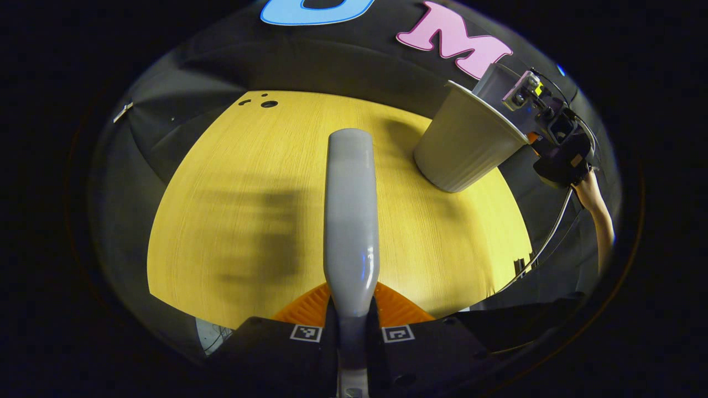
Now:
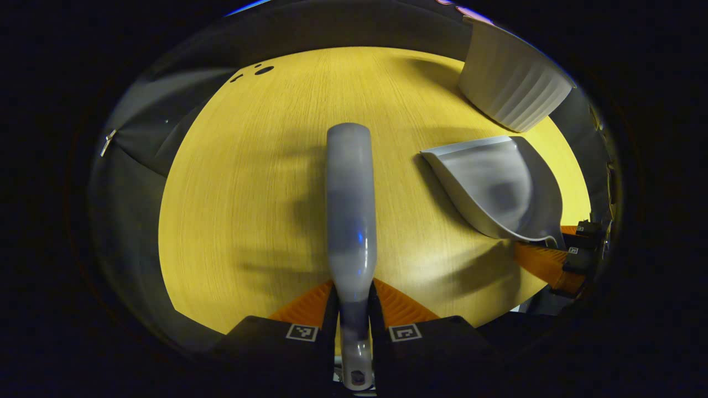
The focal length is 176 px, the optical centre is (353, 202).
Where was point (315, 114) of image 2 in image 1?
[304, 165]
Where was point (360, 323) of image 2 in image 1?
on the gripper
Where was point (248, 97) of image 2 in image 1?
[253, 130]
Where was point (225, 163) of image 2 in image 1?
[231, 186]
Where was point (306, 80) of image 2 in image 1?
[301, 131]
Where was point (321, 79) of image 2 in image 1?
[313, 133]
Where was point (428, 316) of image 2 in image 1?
on the gripper
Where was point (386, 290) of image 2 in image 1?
on the gripper
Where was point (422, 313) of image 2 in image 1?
on the gripper
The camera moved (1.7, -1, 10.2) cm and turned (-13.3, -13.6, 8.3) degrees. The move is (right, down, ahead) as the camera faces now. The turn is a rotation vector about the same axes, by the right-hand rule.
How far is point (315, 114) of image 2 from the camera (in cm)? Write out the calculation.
In image 1: (304, 165)
Lens distortion: too large to triangulate
Depth ≈ 20.7 cm
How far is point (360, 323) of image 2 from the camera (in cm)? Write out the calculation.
In image 1: it moves with the camera, so can't triangulate
Depth ≈ 9.4 cm
